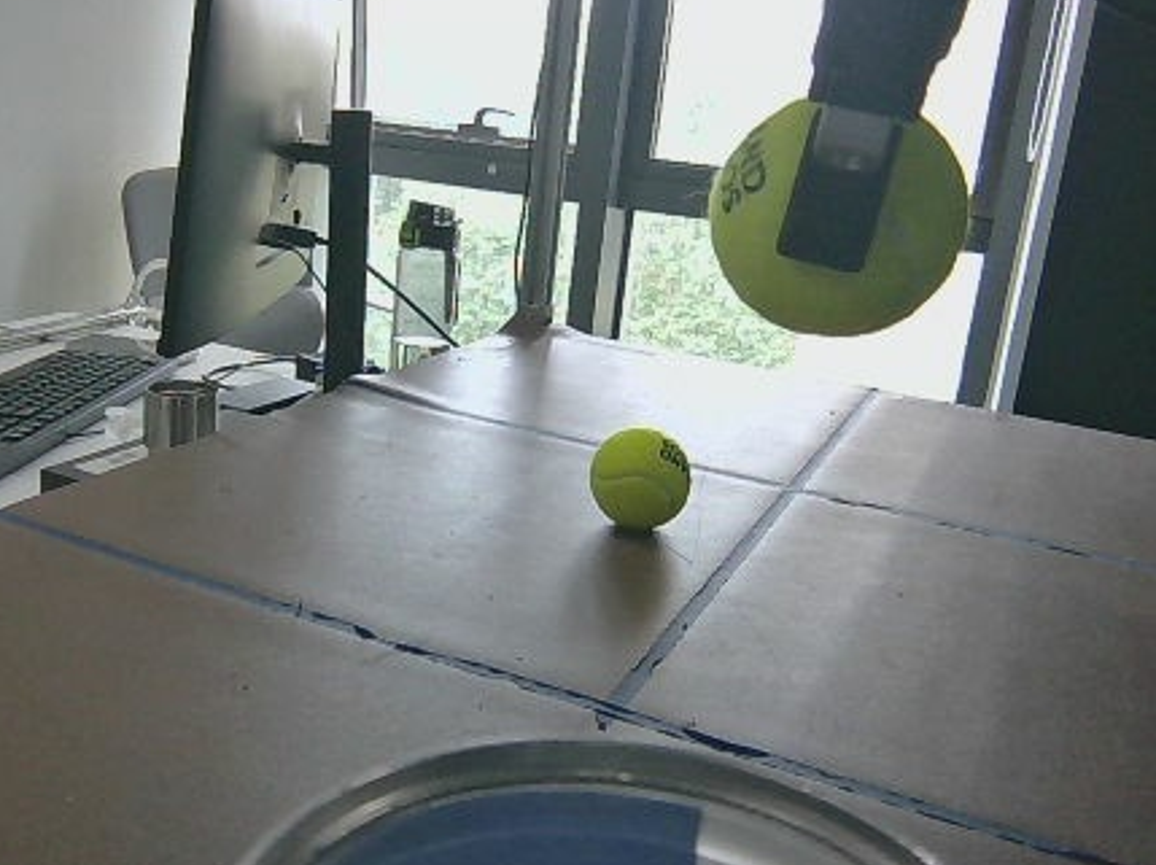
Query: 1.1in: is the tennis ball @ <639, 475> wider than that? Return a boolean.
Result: True
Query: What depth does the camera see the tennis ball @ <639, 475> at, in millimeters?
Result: Somewhere near 803mm.
